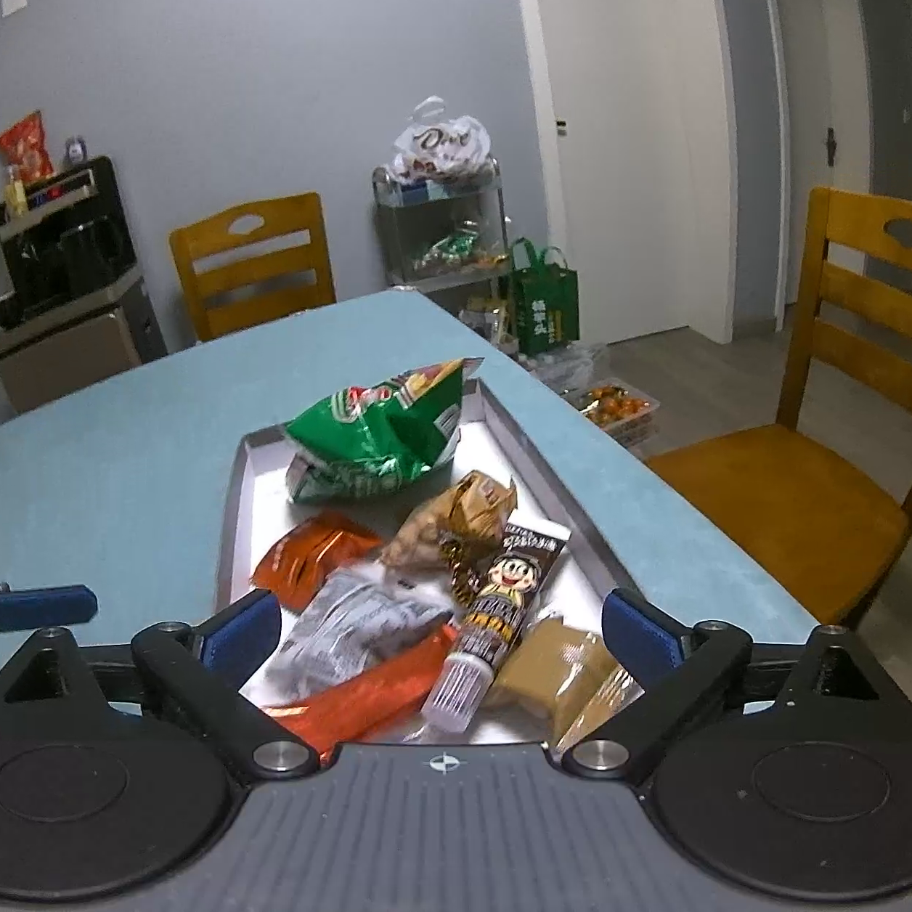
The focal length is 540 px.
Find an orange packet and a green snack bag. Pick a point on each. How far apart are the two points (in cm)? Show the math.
Orange packet: pixel (361, 706), depth ≈ 19.1 cm
Green snack bag: pixel (365, 441), depth ≈ 30.0 cm
Difference in the image plane ≈ 10.7 cm
Depth difference = 30.0 - 19.1 = 10.9 cm
Straight-line distance = sqrt(difference in the image plane^2 + depth difference^2) = sqrt(10.7^2 + 10.9^2) = 15.3 cm
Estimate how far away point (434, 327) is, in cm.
63.7
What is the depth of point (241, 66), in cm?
118.5
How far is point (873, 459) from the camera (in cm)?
150.2
